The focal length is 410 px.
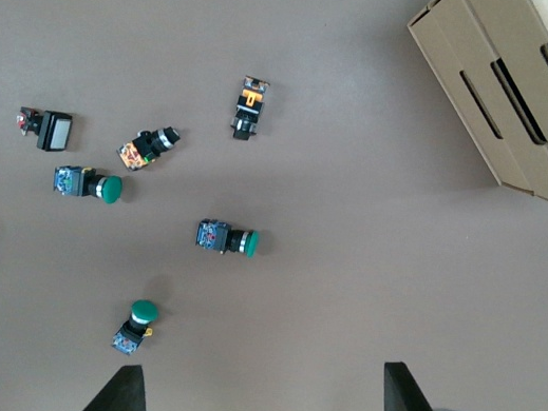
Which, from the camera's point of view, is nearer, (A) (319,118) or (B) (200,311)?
(A) (319,118)

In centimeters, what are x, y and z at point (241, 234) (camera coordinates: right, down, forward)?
(-4.4, 3.9, 55.1)

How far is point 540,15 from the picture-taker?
10.44 inches

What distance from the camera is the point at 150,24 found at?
20.64 inches

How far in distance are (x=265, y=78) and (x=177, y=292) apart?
1.066 feet

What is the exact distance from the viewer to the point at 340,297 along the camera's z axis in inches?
22.91

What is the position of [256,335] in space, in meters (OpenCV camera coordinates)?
(-0.027, 0.195, 0.604)

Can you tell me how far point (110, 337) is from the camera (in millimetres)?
623

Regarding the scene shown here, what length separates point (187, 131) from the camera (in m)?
0.548

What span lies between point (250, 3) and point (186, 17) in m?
0.082

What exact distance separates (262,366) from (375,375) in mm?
173

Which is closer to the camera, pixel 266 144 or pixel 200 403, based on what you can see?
pixel 266 144

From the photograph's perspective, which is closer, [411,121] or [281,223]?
[411,121]

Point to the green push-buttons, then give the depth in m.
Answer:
[229,240], 0.550 m

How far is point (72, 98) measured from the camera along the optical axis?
0.551 m

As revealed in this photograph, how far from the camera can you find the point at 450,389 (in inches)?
23.62

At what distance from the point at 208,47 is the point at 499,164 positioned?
39.2 centimetres

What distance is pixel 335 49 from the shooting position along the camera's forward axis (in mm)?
513
